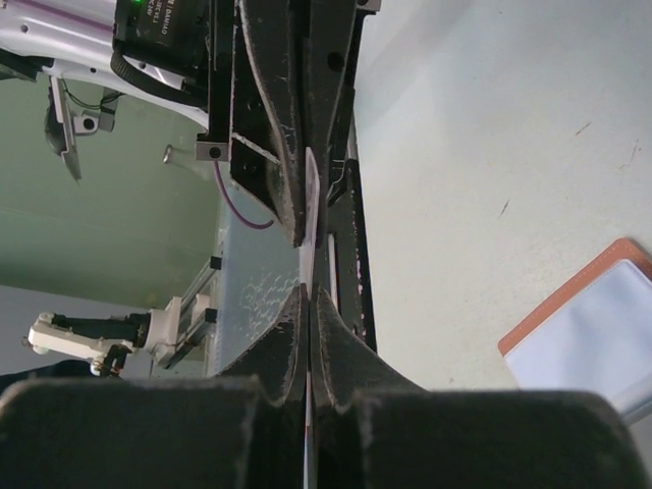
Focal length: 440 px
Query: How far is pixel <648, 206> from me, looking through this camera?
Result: About 0.239 meters
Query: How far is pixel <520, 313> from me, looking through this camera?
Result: About 0.294 meters
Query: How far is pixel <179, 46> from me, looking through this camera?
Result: About 0.253 meters
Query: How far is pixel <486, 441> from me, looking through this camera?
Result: About 0.031 meters
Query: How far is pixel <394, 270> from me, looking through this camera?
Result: About 0.425 meters
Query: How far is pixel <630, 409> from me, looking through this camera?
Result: About 0.215 meters
